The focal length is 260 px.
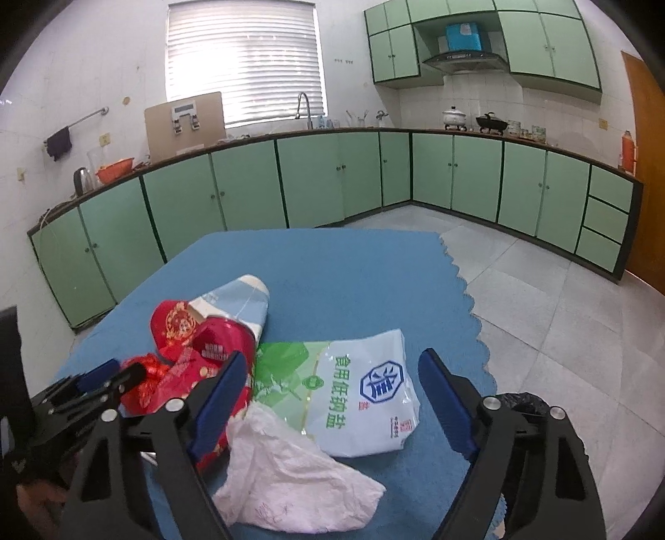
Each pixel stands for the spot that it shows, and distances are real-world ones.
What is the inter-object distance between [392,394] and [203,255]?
1.517 feet

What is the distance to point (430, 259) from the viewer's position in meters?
0.36

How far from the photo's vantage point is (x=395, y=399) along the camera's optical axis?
0.540ft

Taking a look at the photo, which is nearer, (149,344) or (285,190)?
(149,344)

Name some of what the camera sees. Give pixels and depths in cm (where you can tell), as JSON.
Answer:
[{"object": "crumpled white tissue", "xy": [287, 478], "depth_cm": 11.3}, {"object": "black-lined bin", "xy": [520, 405]}]

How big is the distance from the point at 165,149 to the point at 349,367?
1767mm

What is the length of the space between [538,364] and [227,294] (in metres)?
1.04

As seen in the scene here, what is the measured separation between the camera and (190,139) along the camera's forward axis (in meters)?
1.30

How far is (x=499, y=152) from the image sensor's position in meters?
1.47

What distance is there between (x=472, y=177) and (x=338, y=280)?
2043 millimetres

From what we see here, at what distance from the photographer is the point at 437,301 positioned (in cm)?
27.9

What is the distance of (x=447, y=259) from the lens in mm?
359

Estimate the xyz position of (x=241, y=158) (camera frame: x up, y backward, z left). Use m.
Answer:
(0.771, -1.378, 0.568)

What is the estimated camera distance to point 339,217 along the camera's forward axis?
6.541 feet

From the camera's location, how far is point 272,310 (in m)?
0.30

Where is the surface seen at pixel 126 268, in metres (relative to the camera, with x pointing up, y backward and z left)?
(0.086, -1.185, 1.257)

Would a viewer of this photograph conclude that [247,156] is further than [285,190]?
No

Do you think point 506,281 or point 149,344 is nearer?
point 149,344
